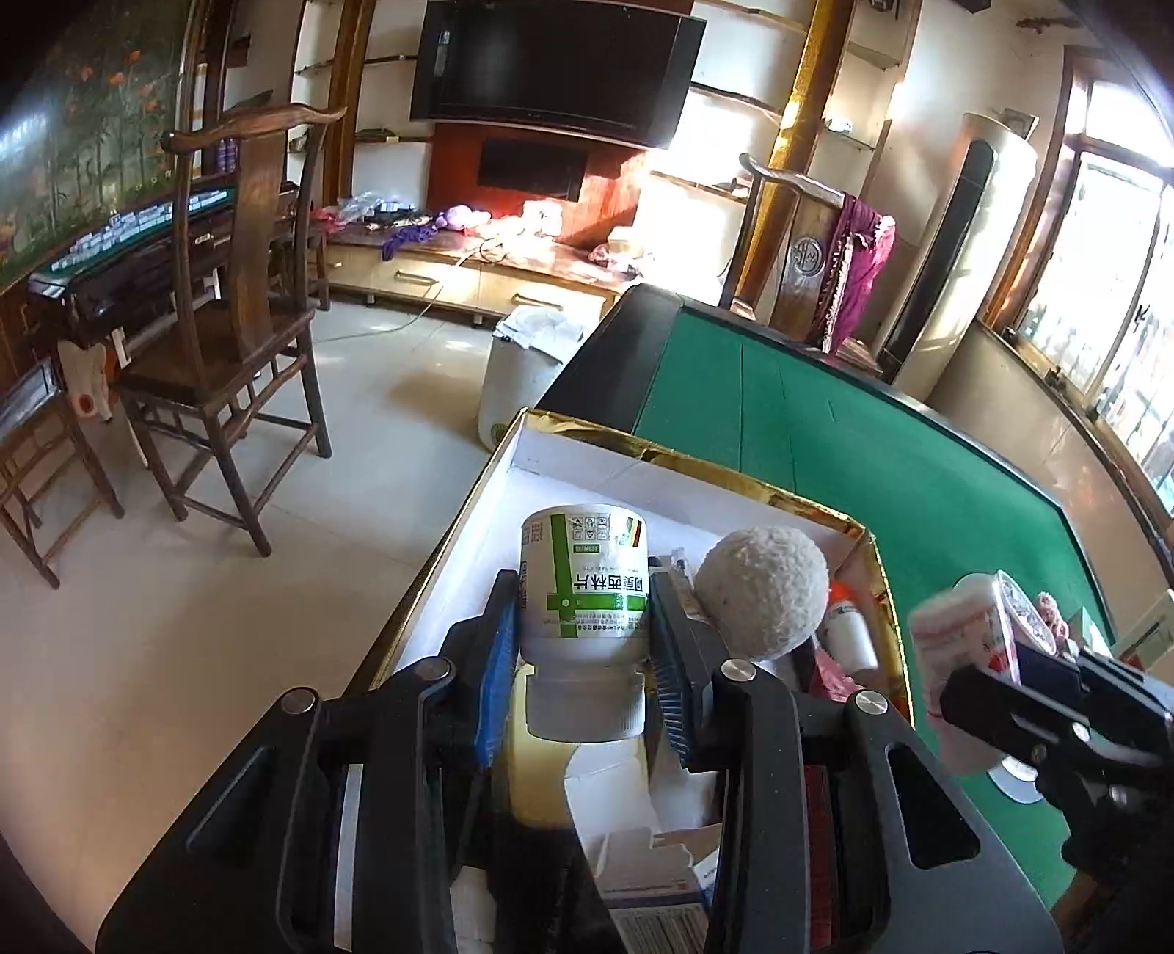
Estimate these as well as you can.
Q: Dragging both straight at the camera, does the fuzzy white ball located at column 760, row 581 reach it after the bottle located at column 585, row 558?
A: yes
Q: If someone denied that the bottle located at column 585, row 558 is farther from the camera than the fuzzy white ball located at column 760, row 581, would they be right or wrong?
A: right
